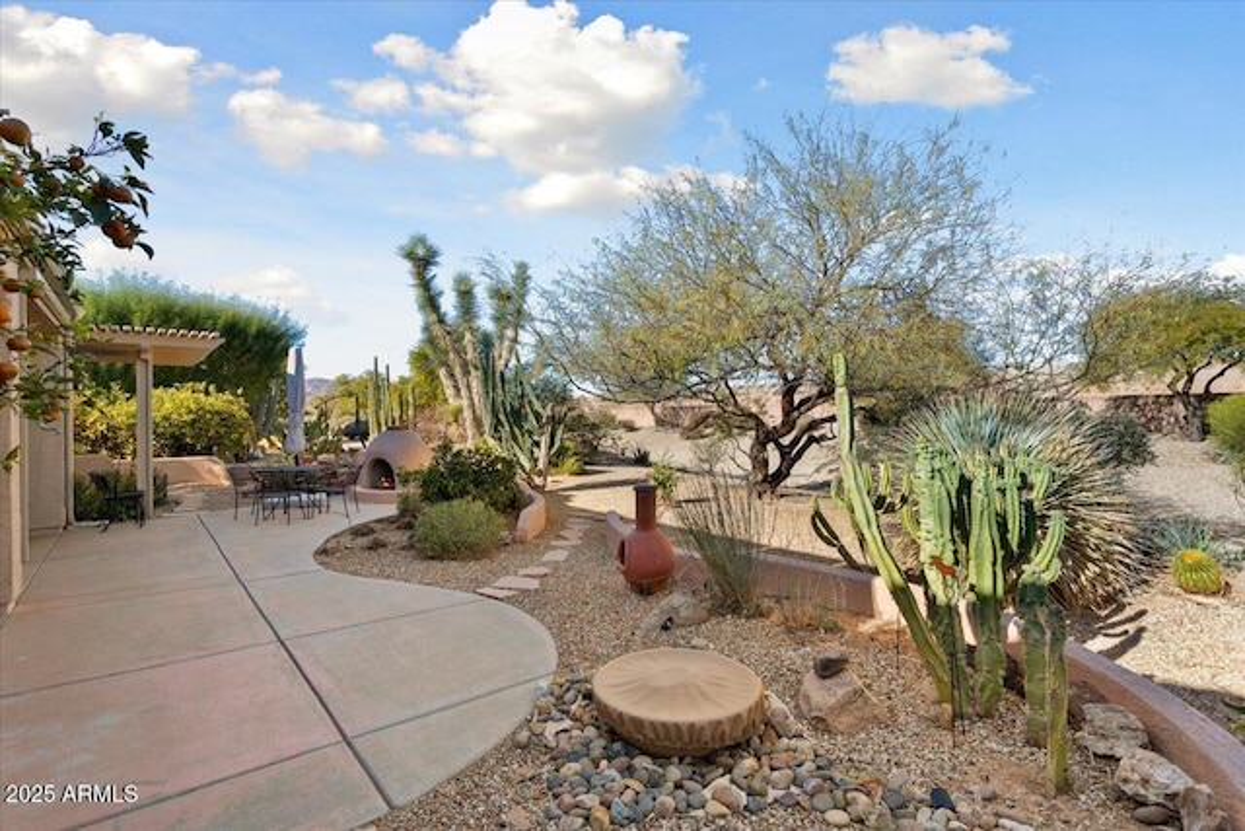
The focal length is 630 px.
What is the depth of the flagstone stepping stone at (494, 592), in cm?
500.8
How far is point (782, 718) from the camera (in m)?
2.766
